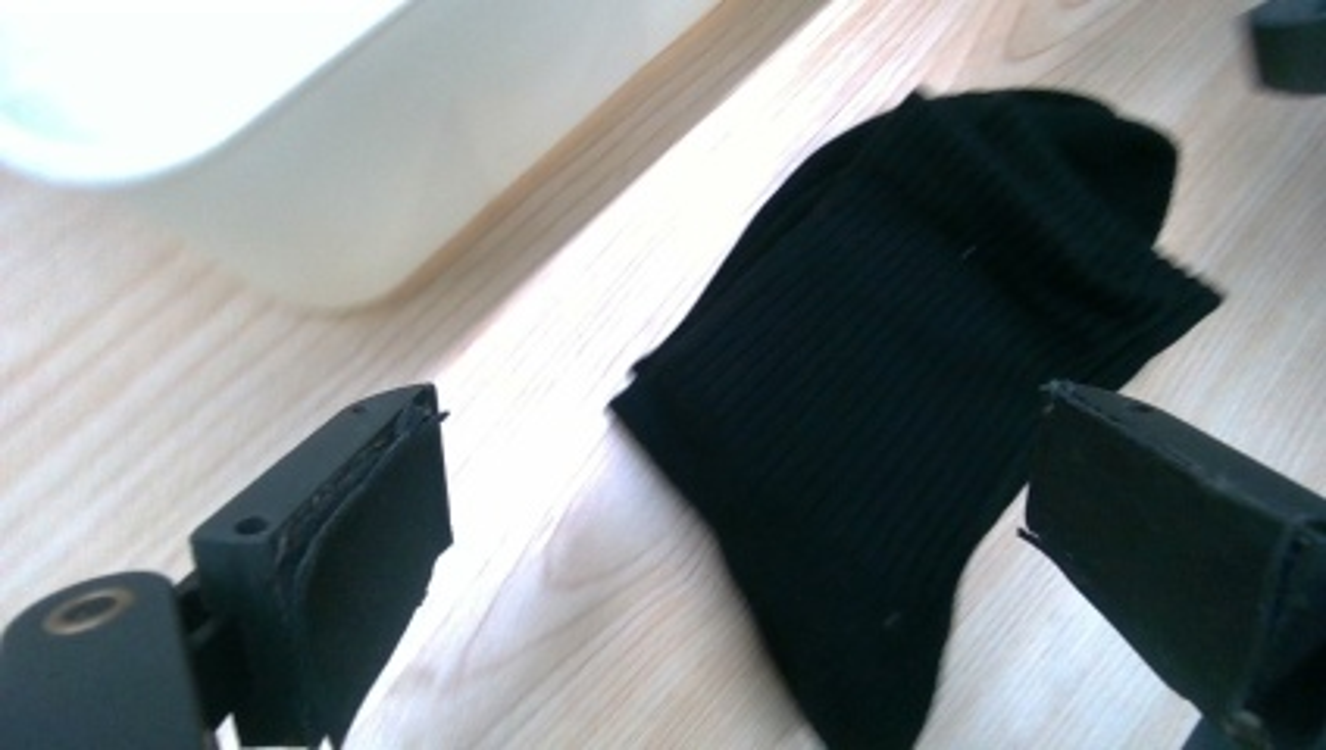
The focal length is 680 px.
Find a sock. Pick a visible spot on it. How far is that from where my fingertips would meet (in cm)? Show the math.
Where the fingertips would meet: at (724, 414), depth ≈ 11.2 cm
Sock: at (946, 273), depth ≈ 16.0 cm
Ahead = object depth - fingertip depth = 16.0 - 11.2 = 4.8 cm
Right of the fingertips ≈ 5.7 cm
Down from the fingertips ≈ -3.0 cm
Distance = sqrt(ahead^2 + right^2 + down^2) = sqrt(4.8^2 + 5.7^2 + (-3.0)^2) = 8.0 cm
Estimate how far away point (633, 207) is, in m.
0.18
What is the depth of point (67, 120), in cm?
18.4
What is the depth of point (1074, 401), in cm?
8.5
